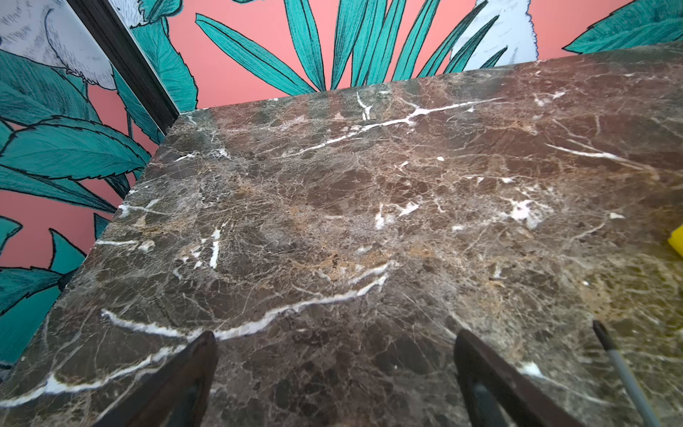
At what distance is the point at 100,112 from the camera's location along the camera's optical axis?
300mm

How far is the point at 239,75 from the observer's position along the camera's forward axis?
36.9 cm

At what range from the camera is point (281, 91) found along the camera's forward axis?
38.9 cm

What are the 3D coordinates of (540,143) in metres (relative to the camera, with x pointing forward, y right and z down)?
(0.241, 0.206, -0.060)

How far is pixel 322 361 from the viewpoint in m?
0.151

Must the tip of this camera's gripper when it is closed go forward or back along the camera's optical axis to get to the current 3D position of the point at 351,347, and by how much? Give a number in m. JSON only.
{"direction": "forward", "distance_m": 0.059}

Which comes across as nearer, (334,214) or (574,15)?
(334,214)

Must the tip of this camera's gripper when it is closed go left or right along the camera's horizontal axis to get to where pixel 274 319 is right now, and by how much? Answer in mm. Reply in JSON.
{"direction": "left", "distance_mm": 43}

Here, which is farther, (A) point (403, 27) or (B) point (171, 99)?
(B) point (171, 99)

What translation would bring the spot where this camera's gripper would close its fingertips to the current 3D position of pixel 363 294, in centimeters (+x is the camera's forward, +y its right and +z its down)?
(7.9, 2.0, 0.7)

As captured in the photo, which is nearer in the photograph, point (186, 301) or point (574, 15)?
point (186, 301)

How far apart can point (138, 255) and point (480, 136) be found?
1.172 ft

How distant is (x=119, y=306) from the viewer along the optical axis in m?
0.190

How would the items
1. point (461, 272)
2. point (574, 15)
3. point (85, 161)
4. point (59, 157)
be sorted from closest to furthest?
point (461, 272) < point (59, 157) < point (85, 161) < point (574, 15)

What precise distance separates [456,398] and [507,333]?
4.9 cm

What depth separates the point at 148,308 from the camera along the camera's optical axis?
18.6cm

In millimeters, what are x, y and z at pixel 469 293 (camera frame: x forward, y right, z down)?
(164, 92, 55)

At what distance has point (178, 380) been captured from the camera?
7.1cm

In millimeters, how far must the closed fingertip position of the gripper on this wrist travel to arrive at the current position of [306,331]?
76

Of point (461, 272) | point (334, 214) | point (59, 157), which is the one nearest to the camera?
point (461, 272)

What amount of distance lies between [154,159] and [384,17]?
0.357 meters

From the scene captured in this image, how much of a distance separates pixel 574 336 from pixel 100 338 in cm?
31.8

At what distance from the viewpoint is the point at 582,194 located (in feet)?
0.653

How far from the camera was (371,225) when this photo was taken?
0.680ft

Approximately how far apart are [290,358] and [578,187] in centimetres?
26.5

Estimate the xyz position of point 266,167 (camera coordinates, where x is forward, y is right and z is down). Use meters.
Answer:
(0.272, -0.079, -0.043)

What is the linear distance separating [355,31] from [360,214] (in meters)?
0.270
